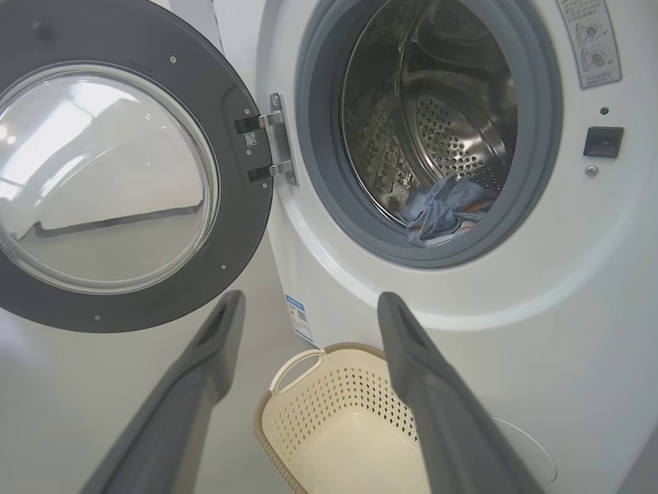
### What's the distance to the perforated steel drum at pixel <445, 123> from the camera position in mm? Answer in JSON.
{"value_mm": 749}

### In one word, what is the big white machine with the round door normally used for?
Laundry

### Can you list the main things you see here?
Washing machine, open door, cloth, basket, gripper fingers

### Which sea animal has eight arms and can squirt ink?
An octopus

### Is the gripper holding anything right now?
No, its two fingers are open with nothing between them.

